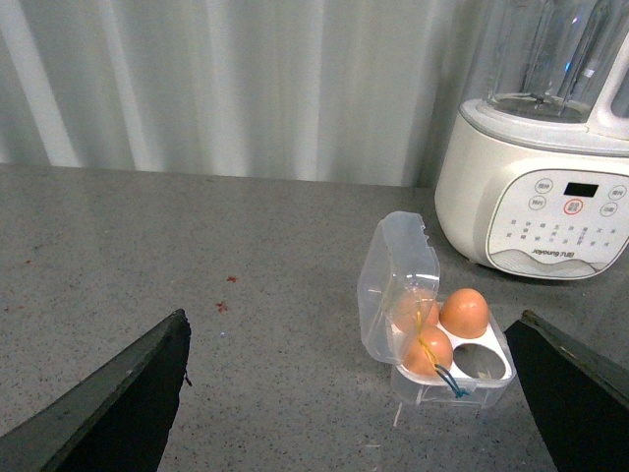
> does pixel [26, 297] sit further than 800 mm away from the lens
no
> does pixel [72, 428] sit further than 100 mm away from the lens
no
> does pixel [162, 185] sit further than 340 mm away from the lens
yes
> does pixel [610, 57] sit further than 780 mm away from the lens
no
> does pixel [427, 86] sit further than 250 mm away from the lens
yes
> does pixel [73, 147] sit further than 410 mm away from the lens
yes
